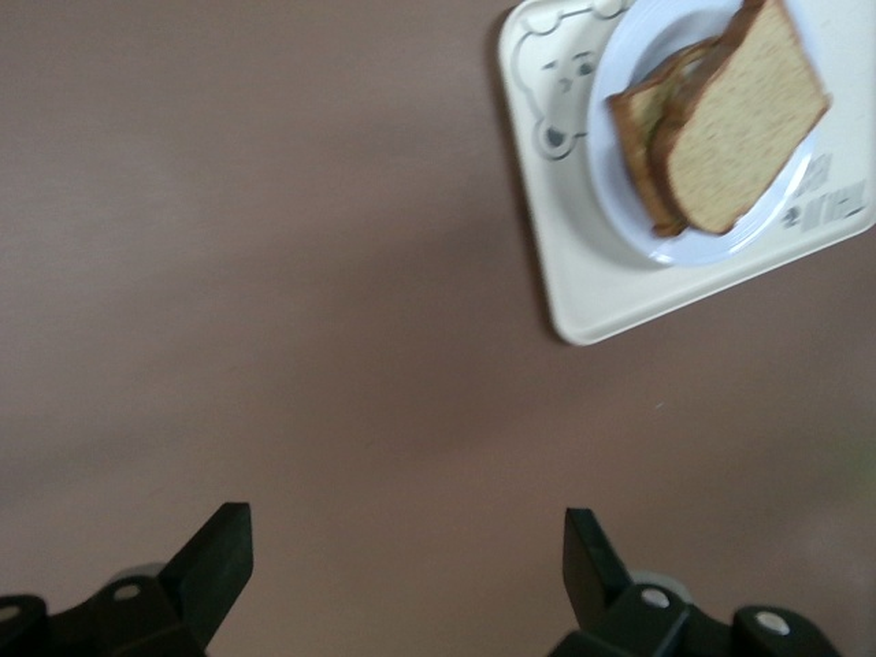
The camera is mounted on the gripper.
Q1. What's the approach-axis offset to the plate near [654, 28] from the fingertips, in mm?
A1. Approximately 246 millimeters.

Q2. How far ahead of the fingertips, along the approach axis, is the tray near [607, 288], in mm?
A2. 296 millimeters from the fingertips.

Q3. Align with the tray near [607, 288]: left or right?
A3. I'd say right.

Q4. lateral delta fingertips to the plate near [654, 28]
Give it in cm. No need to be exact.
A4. 17 centimeters to the right, roughly.

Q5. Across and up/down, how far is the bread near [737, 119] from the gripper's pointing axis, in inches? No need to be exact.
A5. Aligning the claw with the bread near [737, 119] in the end effector's frame takes 9 inches to the right and 8 inches up.

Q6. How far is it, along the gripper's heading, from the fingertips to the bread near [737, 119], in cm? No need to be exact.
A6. 22 centimeters from the fingertips.

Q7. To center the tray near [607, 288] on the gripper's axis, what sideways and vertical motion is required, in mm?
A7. The alignment correction needed for the tray near [607, 288] in the gripper frame is 150 millimeters to the right and 76 millimeters up.

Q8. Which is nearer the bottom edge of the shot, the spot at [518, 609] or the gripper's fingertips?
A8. The spot at [518, 609] is closer to the bottom edge than the gripper's fingertips.

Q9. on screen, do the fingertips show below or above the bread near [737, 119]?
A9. The fingertips appear below the bread near [737, 119] in the picture.

